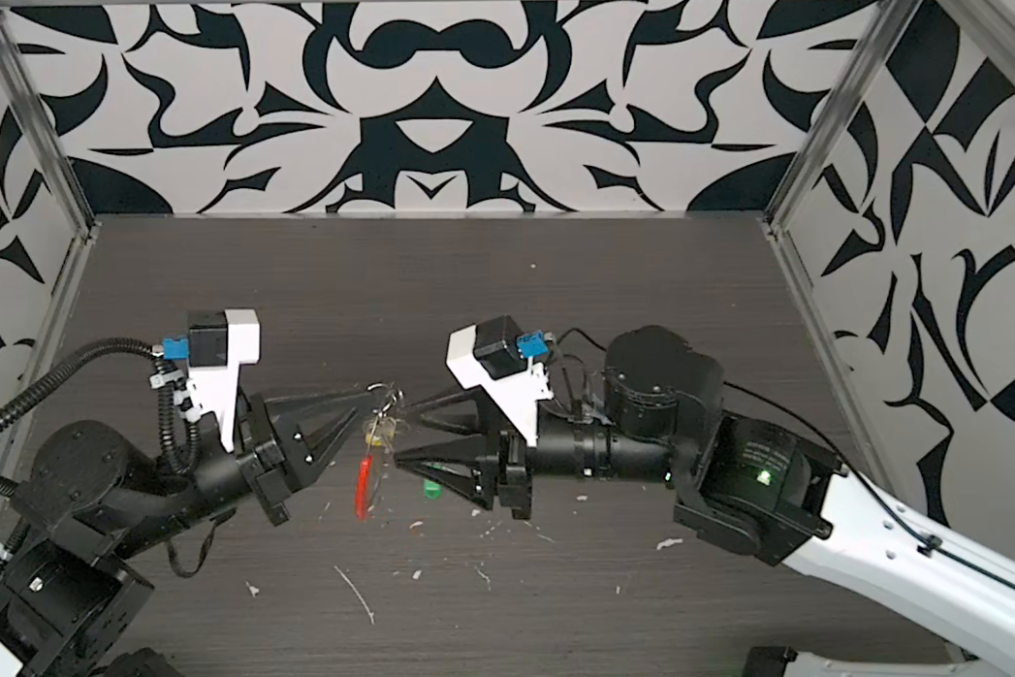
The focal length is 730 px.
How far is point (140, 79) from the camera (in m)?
1.082
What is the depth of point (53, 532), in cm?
42.2
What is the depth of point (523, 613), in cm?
83.6
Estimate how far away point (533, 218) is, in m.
1.265
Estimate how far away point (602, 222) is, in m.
1.236
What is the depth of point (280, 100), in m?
1.101
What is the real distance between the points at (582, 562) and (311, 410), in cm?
50.5
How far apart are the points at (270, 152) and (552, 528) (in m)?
0.699
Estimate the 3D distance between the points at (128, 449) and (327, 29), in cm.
73.9
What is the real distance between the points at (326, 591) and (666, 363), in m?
0.563
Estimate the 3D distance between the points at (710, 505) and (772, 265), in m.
0.863
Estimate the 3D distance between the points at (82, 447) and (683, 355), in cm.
37.3
